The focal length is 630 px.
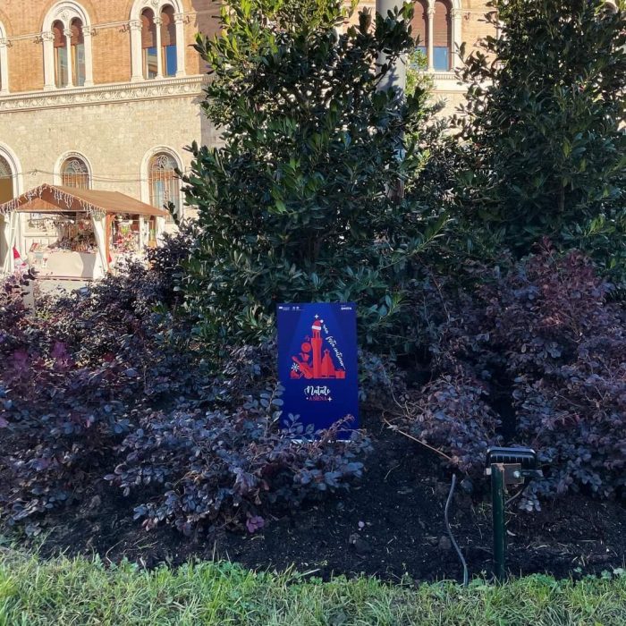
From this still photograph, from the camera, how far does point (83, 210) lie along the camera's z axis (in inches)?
872

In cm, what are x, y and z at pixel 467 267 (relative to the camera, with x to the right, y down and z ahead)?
(121, -35, 489)

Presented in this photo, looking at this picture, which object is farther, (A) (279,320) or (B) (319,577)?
(A) (279,320)

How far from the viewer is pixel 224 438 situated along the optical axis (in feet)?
11.0

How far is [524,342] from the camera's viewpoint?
4035mm

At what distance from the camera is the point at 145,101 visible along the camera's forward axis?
1147 inches

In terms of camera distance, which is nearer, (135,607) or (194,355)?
(135,607)

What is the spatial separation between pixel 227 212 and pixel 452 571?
283cm

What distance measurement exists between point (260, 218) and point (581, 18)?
319cm

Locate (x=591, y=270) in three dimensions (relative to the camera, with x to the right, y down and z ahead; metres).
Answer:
(1.84, -0.28, 4.14)

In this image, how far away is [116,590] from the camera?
257 centimetres

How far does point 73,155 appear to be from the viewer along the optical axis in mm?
30531

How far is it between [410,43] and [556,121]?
49.8 inches

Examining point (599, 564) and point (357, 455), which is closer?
point (599, 564)

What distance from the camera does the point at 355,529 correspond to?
10.8 feet

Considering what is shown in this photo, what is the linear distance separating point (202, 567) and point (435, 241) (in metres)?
2.83

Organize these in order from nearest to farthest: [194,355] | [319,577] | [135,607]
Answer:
[135,607]
[319,577]
[194,355]

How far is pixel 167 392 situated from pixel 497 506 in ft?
8.96

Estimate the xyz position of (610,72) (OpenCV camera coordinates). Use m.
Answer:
(2.53, -2.04, 5.33)

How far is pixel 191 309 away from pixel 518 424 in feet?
8.56

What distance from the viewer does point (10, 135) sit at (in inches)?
1254

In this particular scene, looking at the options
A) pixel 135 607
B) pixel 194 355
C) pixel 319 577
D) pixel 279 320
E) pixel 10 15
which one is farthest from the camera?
pixel 10 15

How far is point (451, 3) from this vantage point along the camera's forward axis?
27188 mm
